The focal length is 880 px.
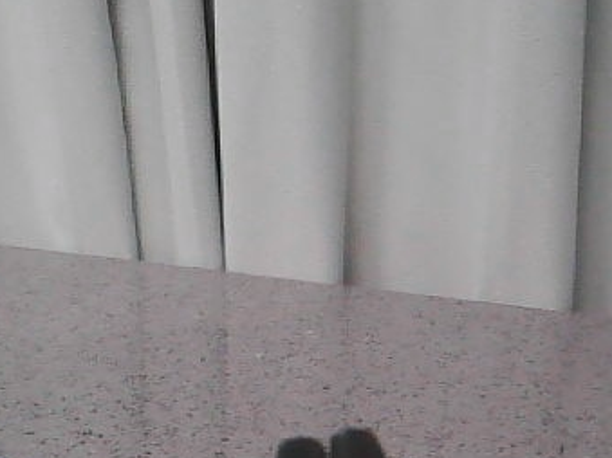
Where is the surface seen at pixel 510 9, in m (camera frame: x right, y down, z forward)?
(0.132, -0.142, 0.576)

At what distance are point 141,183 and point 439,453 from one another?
36.6 cm

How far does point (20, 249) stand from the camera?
0.737m

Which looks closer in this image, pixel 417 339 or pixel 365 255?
pixel 417 339

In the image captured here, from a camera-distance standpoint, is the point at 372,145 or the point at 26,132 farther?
the point at 26,132

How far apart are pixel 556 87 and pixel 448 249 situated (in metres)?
0.140

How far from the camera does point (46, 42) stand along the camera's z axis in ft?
2.245

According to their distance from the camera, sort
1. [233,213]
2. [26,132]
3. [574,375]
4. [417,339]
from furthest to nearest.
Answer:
[26,132], [233,213], [417,339], [574,375]

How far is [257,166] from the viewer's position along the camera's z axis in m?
0.660

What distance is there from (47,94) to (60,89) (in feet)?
0.045

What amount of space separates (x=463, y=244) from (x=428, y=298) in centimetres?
4.7

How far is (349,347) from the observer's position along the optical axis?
1.840ft

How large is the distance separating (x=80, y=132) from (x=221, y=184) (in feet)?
0.387

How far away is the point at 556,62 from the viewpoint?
576 mm

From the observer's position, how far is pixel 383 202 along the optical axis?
26.19 inches

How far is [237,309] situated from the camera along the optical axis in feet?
2.029

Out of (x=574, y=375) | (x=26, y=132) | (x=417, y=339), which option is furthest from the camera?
(x=26, y=132)

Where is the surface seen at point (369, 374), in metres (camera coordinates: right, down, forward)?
(0.038, 0.087, 0.525)

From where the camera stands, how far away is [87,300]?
24.84 inches

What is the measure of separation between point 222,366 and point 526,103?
0.263 m

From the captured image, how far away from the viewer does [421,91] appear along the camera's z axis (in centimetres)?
63.1

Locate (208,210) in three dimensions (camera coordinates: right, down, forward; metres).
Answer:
(-0.076, -0.015, 0.688)
